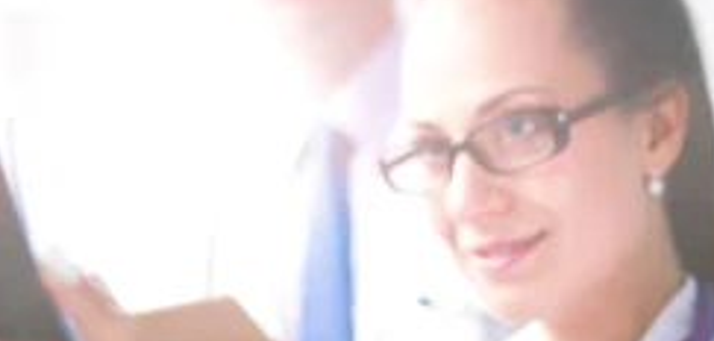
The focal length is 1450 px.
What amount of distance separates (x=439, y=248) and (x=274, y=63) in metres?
0.18

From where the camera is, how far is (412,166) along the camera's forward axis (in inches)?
38.3

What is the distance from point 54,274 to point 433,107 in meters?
0.28

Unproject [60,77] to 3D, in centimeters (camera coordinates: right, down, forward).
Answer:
(-22, -7, 105)

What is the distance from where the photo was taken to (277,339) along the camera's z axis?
3.32 ft

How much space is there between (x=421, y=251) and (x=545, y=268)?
0.09 m

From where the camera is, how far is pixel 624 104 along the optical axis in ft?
2.98

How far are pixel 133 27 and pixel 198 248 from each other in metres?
0.17

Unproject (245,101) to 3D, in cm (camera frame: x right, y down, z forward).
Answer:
(-8, -5, 104)

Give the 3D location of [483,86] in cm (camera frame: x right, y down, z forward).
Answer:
(8, -5, 94)

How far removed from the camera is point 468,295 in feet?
3.21

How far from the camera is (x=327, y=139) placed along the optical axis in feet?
3.33

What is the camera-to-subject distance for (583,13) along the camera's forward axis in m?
0.92

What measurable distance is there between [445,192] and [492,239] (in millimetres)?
44

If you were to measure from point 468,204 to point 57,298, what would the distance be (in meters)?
0.28

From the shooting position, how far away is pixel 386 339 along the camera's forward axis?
100 centimetres

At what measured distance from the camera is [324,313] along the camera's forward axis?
1010mm

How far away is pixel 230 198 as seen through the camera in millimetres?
1040
